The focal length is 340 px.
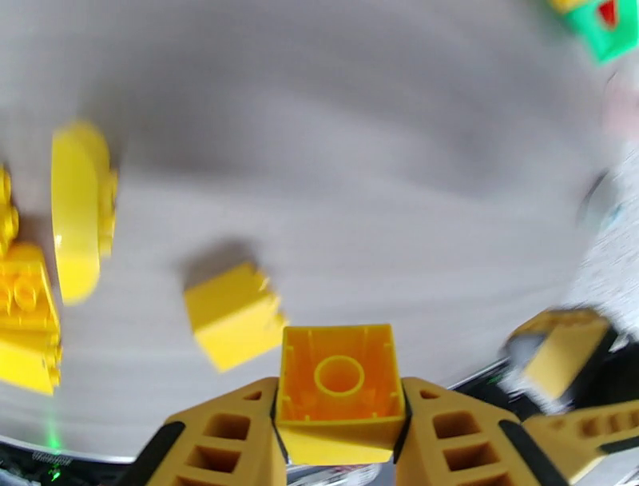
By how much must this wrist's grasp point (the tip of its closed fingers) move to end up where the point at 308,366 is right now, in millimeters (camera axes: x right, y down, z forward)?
(-9, -11, 1)

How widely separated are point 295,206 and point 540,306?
515mm

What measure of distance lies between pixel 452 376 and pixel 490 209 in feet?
0.812

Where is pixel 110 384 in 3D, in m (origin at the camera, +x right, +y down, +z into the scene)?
(-0.133, 0.090, 0.153)

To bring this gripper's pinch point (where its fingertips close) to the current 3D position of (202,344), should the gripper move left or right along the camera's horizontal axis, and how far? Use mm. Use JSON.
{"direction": "left", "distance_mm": 59}

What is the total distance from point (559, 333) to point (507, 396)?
402 mm

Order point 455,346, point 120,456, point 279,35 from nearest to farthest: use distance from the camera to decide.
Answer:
point 279,35 < point 120,456 < point 455,346

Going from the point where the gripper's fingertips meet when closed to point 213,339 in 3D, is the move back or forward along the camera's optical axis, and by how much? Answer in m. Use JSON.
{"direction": "forward", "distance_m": 0.047}

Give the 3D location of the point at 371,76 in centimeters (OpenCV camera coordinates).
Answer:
(2.0, -7.9, 15.3)

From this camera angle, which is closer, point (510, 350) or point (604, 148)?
point (510, 350)

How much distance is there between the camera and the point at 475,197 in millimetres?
239

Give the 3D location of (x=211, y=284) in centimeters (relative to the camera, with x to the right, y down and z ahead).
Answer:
(-5.8, 2.4, 15.7)

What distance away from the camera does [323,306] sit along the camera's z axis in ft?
0.682

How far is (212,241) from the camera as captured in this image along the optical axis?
0.152 m

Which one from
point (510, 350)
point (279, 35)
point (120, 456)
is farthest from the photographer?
point (120, 456)

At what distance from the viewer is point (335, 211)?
18.0 centimetres

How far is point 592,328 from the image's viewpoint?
0.128 m

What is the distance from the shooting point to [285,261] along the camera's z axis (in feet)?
0.585

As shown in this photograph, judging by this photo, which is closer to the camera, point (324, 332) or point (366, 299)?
point (324, 332)

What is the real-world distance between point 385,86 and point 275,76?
59 millimetres

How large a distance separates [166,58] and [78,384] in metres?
0.186

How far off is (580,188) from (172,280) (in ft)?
1.638

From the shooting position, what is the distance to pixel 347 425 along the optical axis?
0.229 feet

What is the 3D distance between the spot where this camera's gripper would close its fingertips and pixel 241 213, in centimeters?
9.7

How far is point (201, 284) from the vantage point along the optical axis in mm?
158

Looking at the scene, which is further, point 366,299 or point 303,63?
point 366,299

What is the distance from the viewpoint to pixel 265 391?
79 millimetres
